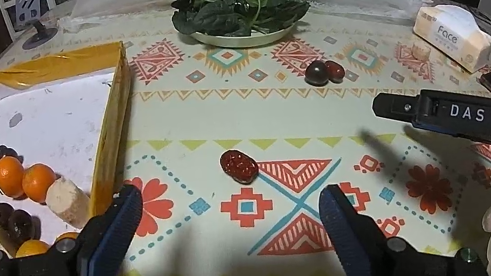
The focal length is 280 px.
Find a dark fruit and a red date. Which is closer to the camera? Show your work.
Dark fruit: at (21, 229), depth ≈ 14.9 cm
Red date: at (237, 165), depth ≈ 20.4 cm
Comparison: 14.9 < 20.4
Closer to the camera: dark fruit
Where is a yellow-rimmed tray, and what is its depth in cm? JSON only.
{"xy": [63, 90], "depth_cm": 30.1}
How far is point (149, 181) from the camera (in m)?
0.212
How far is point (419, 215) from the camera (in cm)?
17.3
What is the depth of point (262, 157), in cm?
22.8
